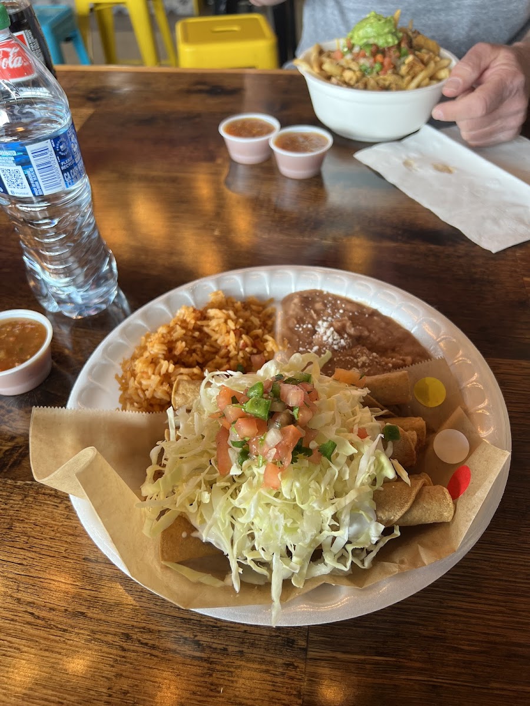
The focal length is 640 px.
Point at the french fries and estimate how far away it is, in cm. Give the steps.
Position in the image: (386, 78)
Opposite edges: (297, 66), (449, 63)
Apparent size = √((449 - 297)² + (66 - 63)²) = 152 px
Real size ≈ 14.9 cm
Depth = focal length · real size / apparent size = 640 · 14.9 / 152 = 62.7 cm
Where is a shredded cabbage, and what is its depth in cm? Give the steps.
Position in the image: (287, 512)
Opposite edges: (147, 474), (395, 476)
Apparent size = √((395 - 147)² + (476 - 474)²) = 248 px
Real size ≈ 14.1 cm
Depth = focal length · real size / apparent size = 640 · 14.1 / 248 = 36.4 cm
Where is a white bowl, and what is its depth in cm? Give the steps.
Position in the image: (371, 106)
Opposite edges: (311, 102), (431, 109)
Apparent size = √((431 - 311)² + (109 - 102)²) = 120 px
Real size ≈ 12.0 cm
Depth = focal length · real size / apparent size = 640 · 12.0 / 120 = 64.0 cm
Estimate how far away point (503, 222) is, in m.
0.579
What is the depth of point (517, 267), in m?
0.548
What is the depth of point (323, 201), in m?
0.634
